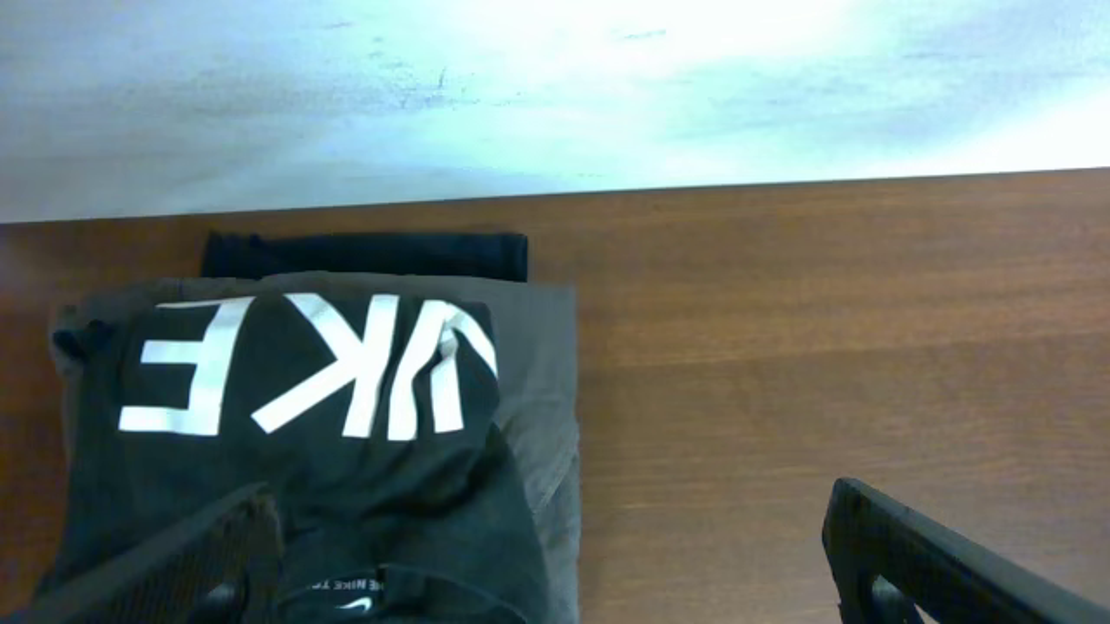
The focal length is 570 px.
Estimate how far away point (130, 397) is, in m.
0.267
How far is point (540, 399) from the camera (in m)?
0.338
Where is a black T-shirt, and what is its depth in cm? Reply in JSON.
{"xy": [309, 392], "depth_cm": 28.3}
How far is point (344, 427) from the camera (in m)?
0.288
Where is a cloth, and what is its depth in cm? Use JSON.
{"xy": [422, 253], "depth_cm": 42.8}
